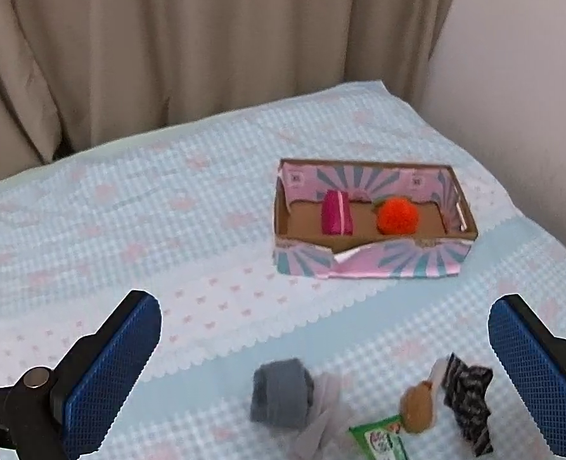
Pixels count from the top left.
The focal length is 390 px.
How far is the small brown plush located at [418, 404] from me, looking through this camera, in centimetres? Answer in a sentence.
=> Measured from the camera, the small brown plush located at [418, 404] is 44.6 centimetres away.
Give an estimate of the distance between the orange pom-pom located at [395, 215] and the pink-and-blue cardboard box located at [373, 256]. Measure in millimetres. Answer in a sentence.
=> The distance of the orange pom-pom located at [395, 215] from the pink-and-blue cardboard box located at [373, 256] is about 102 millimetres.
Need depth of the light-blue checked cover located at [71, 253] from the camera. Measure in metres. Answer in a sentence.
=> The depth of the light-blue checked cover located at [71, 253] is 0.648 metres.
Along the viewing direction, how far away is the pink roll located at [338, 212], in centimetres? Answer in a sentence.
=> The depth of the pink roll located at [338, 212] is 63.0 centimetres.
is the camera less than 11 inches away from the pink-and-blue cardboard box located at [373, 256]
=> nope
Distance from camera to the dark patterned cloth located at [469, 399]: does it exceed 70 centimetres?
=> nope
